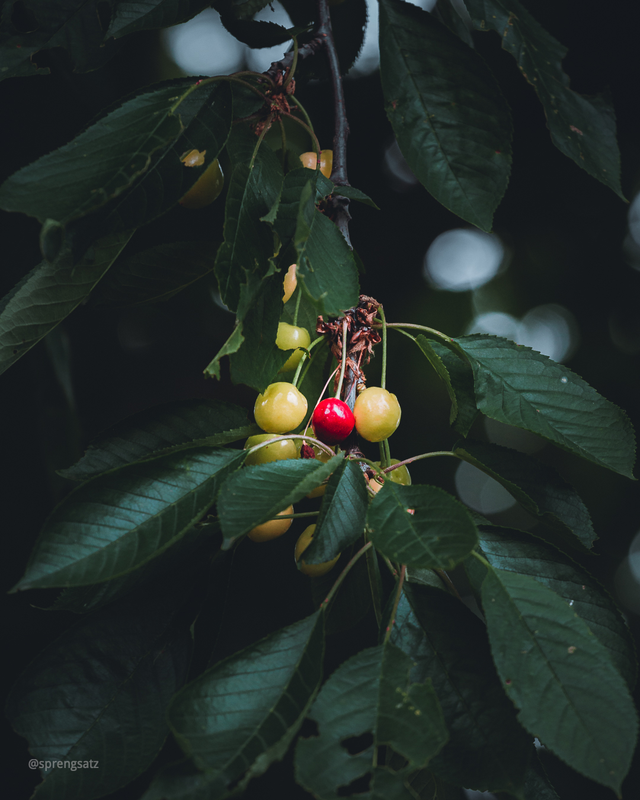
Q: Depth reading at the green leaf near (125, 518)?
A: Around 189 millimeters
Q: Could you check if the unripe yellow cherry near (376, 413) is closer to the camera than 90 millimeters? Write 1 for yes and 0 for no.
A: 0
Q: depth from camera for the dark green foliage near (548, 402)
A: Around 238 millimeters
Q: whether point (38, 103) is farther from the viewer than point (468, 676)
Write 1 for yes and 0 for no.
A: 1
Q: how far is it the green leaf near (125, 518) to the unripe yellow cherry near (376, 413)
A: Around 97 millimeters
